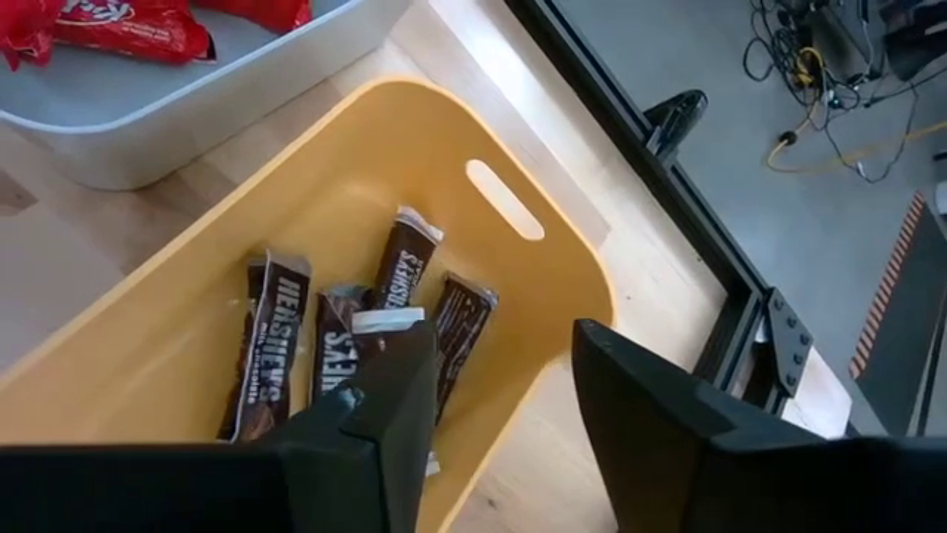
| the dark brown candy bar seen at [416, 237] span across | 0.8in. |
| the red candy seen at [142, 28] camera distance | 7.6in. |
